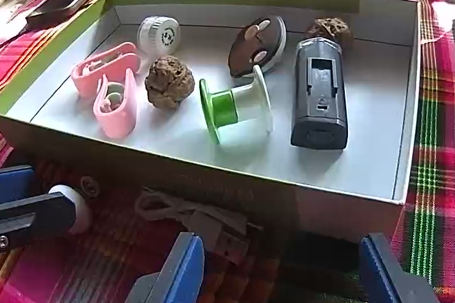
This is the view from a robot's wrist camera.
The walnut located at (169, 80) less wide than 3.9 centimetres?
Yes

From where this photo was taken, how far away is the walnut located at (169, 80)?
19.4 centimetres

